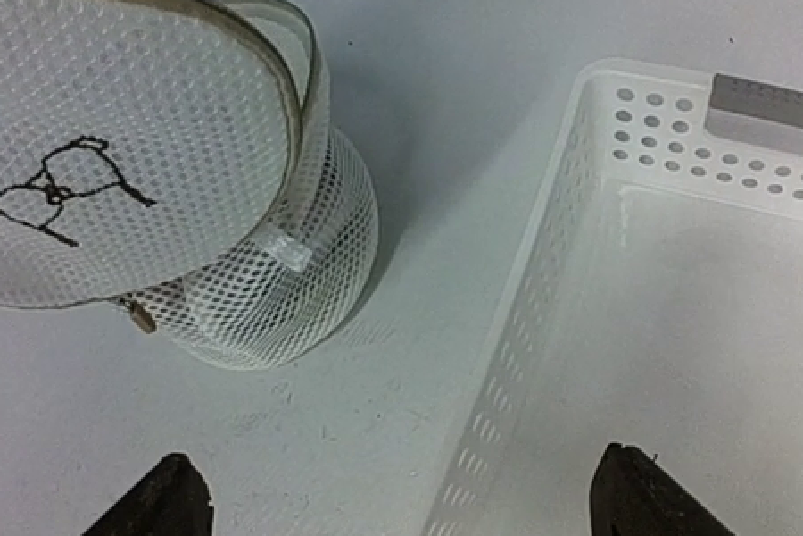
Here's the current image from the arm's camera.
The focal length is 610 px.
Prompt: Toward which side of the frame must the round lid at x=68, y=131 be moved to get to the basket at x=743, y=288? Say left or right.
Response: right

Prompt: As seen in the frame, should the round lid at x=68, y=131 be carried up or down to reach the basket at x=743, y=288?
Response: down

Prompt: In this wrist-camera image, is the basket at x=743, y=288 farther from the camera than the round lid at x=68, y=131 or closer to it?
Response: farther

